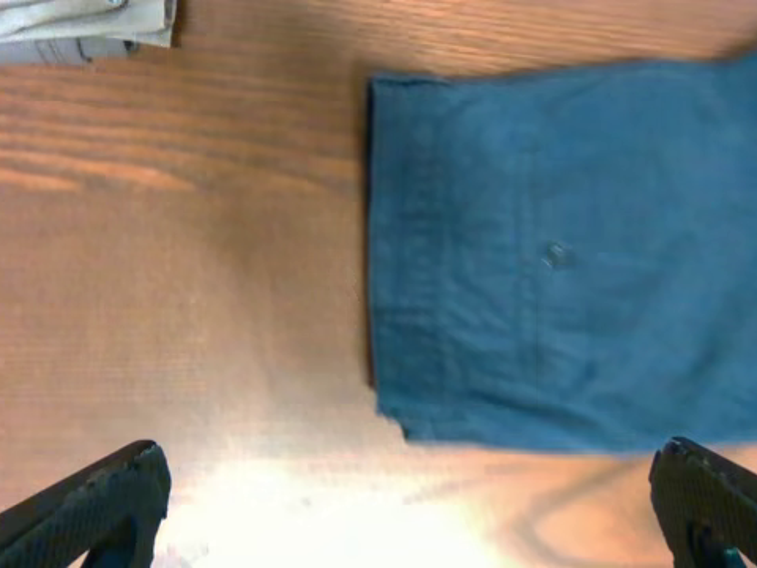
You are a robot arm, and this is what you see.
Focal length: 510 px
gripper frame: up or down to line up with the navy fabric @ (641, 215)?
It's down in the gripper's frame.
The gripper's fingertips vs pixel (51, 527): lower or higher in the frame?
The gripper's fingertips are higher in the frame.
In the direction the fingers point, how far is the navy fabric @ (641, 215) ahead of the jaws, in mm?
About 261 millimetres.
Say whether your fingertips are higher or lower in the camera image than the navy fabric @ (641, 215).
In the camera image, the fingertips appear lower than the navy fabric @ (641, 215).
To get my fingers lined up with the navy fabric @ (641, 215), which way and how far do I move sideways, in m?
Best guess: 0.155 metres right.
